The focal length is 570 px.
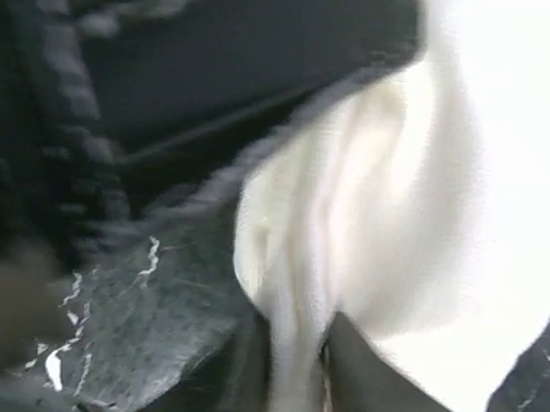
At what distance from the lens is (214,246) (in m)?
0.145

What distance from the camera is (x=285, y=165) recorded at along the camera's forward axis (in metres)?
0.133

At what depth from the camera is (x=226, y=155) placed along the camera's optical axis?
76mm

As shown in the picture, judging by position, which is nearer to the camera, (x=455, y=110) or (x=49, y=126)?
(x=49, y=126)

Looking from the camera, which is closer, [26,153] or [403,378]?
[26,153]

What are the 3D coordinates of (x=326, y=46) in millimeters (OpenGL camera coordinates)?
(8, 25, -91)

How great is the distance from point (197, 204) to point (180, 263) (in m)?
0.081

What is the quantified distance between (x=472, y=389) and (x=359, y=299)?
4.6 cm

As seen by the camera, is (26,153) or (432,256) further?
(432,256)

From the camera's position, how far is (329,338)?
5.11 inches

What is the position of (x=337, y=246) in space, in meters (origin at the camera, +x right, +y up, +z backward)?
(0.015, -0.010, -0.135)

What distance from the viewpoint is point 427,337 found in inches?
5.64

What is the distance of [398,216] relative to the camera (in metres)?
0.135

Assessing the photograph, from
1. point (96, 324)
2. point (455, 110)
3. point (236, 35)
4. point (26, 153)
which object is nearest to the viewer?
point (26, 153)

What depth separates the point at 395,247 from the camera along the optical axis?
136 mm

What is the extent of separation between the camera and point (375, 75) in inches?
4.01

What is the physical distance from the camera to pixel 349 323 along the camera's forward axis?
13.0cm

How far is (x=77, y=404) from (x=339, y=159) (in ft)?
0.343

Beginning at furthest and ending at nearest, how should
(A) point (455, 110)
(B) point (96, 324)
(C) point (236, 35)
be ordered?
(B) point (96, 324)
(A) point (455, 110)
(C) point (236, 35)

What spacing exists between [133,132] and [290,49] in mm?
31

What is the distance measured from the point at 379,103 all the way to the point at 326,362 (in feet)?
0.203

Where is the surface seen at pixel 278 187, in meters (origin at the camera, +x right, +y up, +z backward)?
(0.001, 0.004, -0.135)
